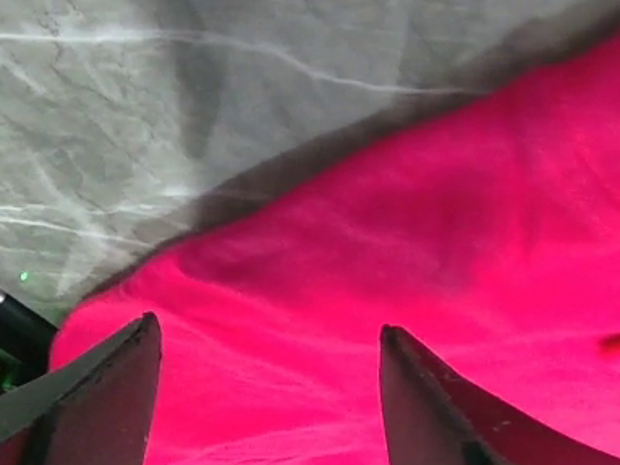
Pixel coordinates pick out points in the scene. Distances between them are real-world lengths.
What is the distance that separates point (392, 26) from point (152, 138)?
57mm

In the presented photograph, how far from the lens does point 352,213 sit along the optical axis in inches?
5.69

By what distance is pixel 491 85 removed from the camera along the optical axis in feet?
0.389

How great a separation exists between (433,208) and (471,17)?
0.154 feet

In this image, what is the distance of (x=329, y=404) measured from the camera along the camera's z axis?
0.247 metres

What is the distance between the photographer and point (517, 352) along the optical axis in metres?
0.197

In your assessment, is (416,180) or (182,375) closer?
(416,180)

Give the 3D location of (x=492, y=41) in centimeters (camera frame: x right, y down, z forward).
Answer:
(3.1, -3.3, 11.1)

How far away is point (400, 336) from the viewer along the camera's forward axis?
5.25 inches

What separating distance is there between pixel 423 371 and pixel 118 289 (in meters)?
0.103

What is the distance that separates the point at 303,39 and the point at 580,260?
88mm

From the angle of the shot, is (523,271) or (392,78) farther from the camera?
(523,271)

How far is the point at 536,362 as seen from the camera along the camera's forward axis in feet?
0.670

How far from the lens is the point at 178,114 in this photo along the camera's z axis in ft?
0.427

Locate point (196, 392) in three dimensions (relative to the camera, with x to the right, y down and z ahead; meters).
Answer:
(-0.044, 0.063, 0.245)

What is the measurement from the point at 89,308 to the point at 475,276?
0.113 metres

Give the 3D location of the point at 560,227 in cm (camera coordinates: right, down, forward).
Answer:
(5.7, -0.1, 14.4)

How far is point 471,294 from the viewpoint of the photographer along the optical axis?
16.8 centimetres

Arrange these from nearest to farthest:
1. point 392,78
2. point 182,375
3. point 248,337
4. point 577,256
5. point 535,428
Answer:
point 535,428 → point 392,78 → point 577,256 → point 248,337 → point 182,375

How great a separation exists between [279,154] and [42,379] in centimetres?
6.6

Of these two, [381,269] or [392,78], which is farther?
[381,269]

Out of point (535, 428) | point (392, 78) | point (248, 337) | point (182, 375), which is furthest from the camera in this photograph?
point (182, 375)

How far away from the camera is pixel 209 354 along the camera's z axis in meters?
0.206
